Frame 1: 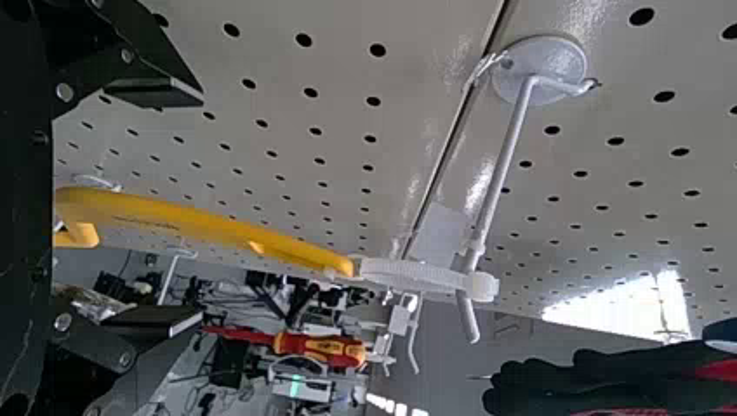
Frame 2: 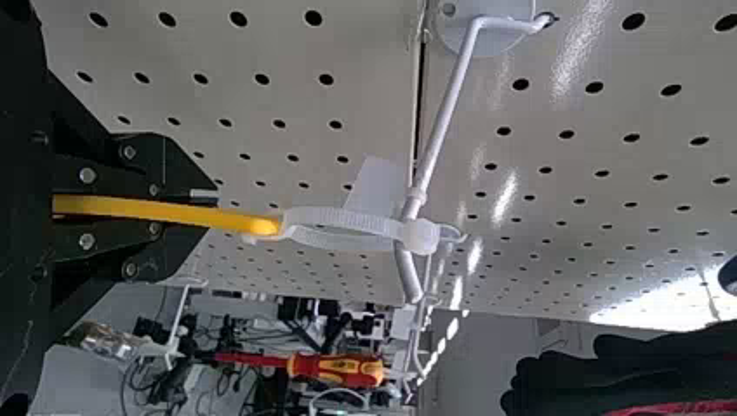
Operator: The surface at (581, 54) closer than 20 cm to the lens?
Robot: yep
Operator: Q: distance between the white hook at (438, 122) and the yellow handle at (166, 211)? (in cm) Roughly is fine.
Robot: 8
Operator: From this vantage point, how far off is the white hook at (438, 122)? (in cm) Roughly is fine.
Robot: 11
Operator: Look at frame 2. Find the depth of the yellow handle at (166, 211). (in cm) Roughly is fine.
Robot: 10
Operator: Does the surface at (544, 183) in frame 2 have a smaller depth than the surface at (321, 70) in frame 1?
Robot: nope
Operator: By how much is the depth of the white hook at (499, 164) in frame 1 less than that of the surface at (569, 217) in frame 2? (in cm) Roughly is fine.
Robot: 12
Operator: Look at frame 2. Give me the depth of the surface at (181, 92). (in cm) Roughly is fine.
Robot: 18
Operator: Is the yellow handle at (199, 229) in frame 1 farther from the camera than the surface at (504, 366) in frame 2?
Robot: nope
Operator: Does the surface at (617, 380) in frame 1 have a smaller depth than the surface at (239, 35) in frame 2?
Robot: nope
